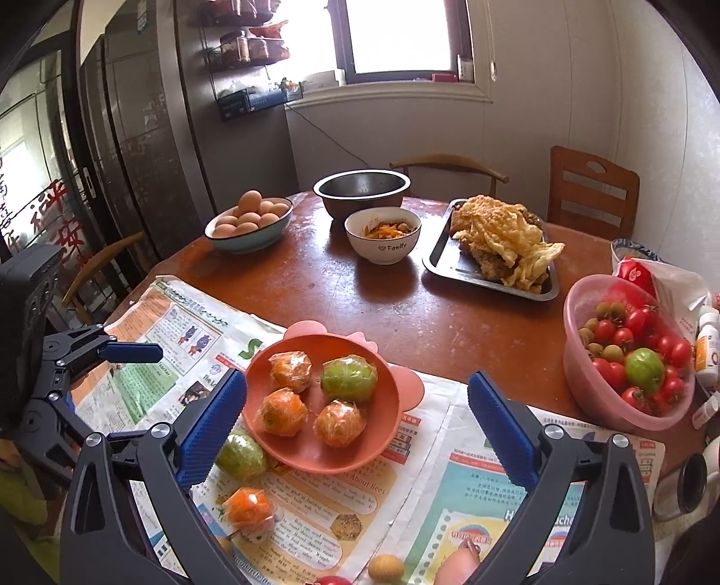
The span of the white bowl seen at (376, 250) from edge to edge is 0.098 m.
